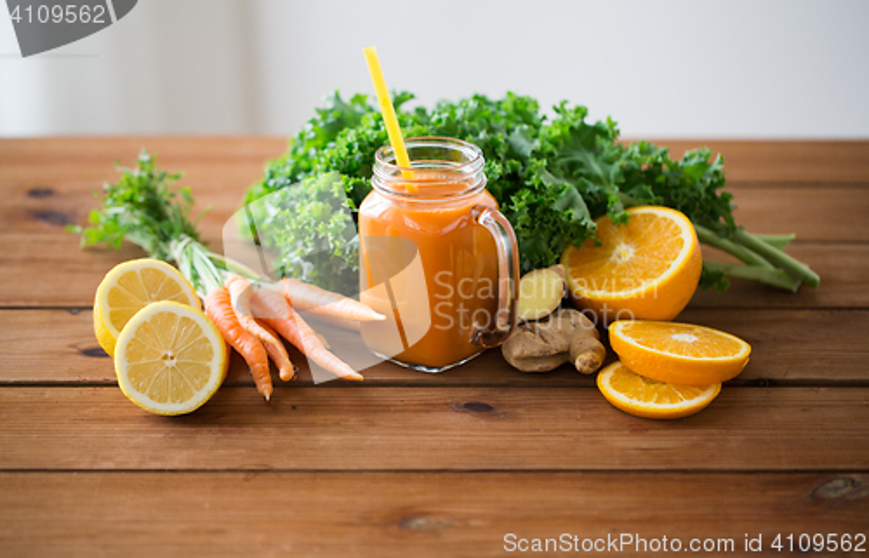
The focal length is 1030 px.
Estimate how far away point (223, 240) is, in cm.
75.6
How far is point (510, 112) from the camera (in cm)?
69.8
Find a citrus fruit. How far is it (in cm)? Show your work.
Position in the image: (636, 266)
Edges: (569, 289), (699, 245)
Apparent size = √((699 - 569)² + (289 - 245)²) = 137 px
Real size ≈ 8.4 cm
Depth = focal length × real size / apparent size = 1030 × 8.4 / 137 = 63.2 cm
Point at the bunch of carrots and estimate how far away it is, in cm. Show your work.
Position in the image: (221, 277)
Edges: (103, 190), (360, 378)
Apparent size = √((360 - 103)² + (378 - 190)²) = 318 px
Real size ≈ 20.5 cm
Depth = focal length × real size / apparent size = 1030 × 20.5 / 318 = 66.4 cm
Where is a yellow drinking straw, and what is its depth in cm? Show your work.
Position in the image: (390, 115)
Edges: (369, 47), (412, 192)
Apparent size = √((412 - 369)² + (192 - 47)²) = 151 px
Real size ≈ 8.3 cm
Depth = focal length × real size / apparent size = 1030 × 8.3 / 151 = 56.6 cm
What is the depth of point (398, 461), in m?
0.533
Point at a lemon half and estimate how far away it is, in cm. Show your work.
Position in the image: (171, 358)
Edges: (165, 414), (174, 303)
Apparent size = √((174 - 165)² + (414 - 303)²) = 111 px
Real size ≈ 6.1 cm
Depth = focal length × real size / apparent size = 1030 × 6.1 / 111 = 56.6 cm
